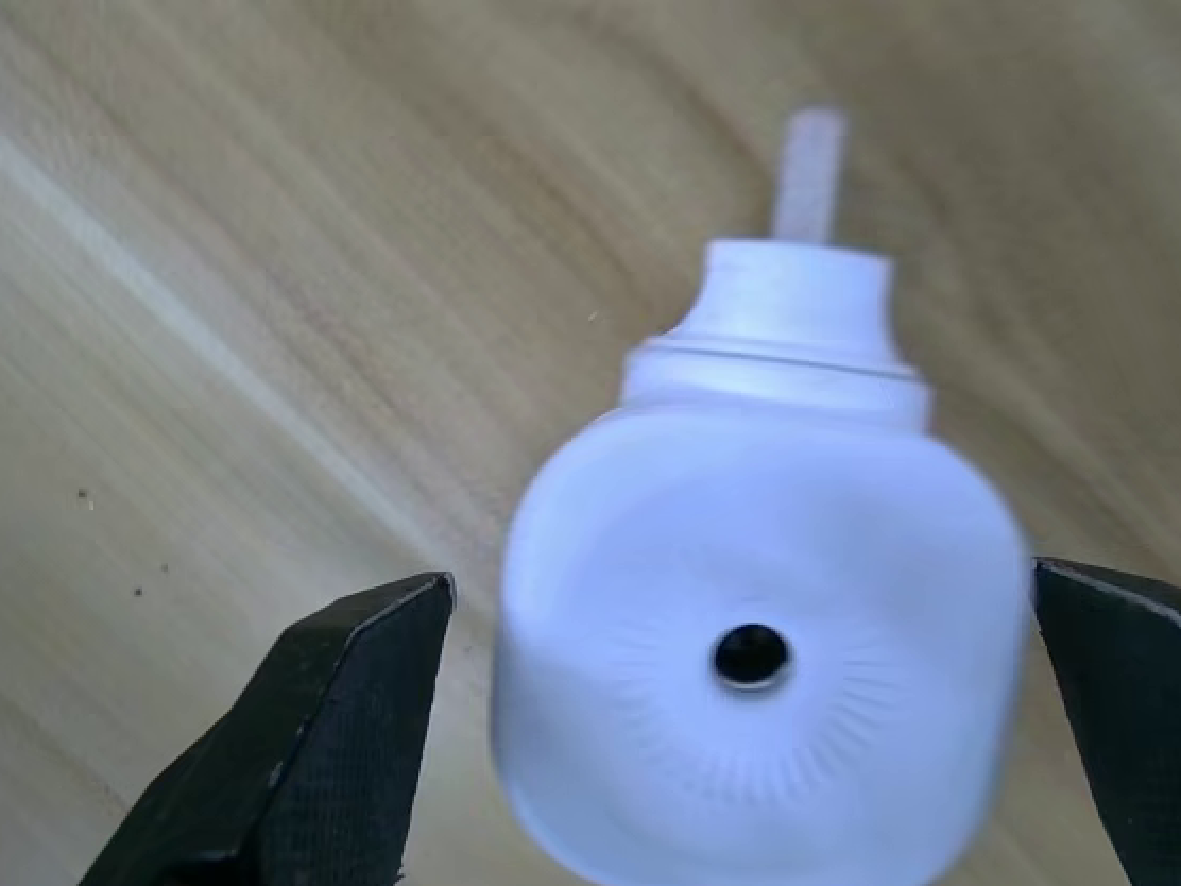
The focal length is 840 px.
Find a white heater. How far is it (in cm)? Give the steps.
Position in the image: (759, 661)
Opposite edges: (540, 472), (1027, 550)
Size in the image = √((1027 - 540)² + (550 - 472)²) = 493 px
Actual size ≈ 5.3 cm
Distance = focal length · actual size / size in the image = 840 · 5.3 / 493 = 9.0 cm
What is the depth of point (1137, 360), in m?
0.120
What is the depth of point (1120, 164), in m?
0.115
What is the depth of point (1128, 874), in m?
0.078
